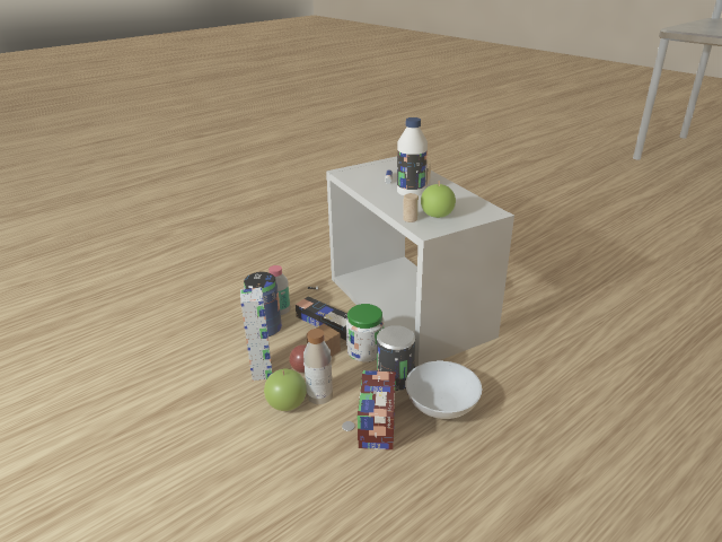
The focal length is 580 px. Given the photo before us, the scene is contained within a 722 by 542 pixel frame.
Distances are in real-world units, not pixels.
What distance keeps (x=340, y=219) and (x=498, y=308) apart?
1.426ft

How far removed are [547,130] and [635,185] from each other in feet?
2.12

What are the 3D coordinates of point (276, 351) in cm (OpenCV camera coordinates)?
(-18.1, 17.4, 124.9)

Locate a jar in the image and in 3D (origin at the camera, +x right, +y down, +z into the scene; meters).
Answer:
(363, 331), at (0.006, 0.121, 1.167)

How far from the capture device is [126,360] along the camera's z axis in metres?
1.23

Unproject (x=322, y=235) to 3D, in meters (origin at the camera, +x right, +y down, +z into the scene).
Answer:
(-0.115, -0.105, 1.714)

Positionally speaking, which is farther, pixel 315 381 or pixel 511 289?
pixel 511 289

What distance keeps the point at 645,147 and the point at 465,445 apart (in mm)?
1813

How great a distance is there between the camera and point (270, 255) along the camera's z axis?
1.61 m

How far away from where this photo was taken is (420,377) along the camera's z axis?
1.13m

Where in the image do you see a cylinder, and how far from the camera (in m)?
[411,207], 1.090 m

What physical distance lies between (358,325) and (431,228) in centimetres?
24.7

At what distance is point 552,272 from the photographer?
151.0cm

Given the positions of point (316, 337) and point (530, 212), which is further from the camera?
point (530, 212)

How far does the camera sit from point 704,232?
1692 millimetres

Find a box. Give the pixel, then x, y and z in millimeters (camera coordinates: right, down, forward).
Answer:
[322,315], at (-87, 100, 1297)

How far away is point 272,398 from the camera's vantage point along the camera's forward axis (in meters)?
1.06

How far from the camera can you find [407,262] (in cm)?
153.4

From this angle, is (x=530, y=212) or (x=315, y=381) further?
(x=530, y=212)

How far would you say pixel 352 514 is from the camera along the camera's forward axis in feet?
2.96
